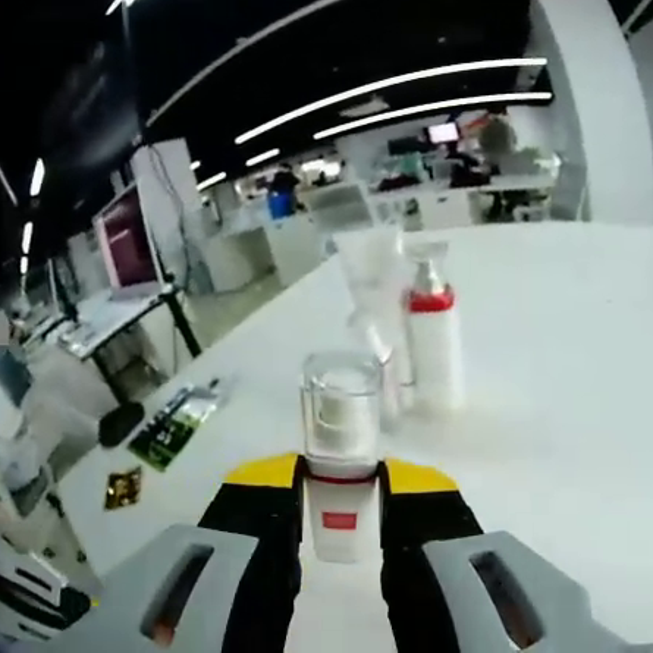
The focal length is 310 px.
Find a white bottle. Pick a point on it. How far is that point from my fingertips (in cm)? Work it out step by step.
Where the fingertips would meet: at (366, 443), depth: about 12.8 cm
White bottle: at (433, 333), depth: about 24.5 cm
Ahead = object depth - fingertip depth = 24.5 - 12.8 = 11.7 cm
Right of the fingertips: about 6.4 cm
Down from the fingertips: about -4.2 cm
Distance = sqrt(ahead^2 + right^2 + down^2) = sqrt(11.7^2 + 6.4^2 + (-4.2)^2) = 14.0 cm
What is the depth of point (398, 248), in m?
0.24
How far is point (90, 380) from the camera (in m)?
1.20
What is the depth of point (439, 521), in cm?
6.4
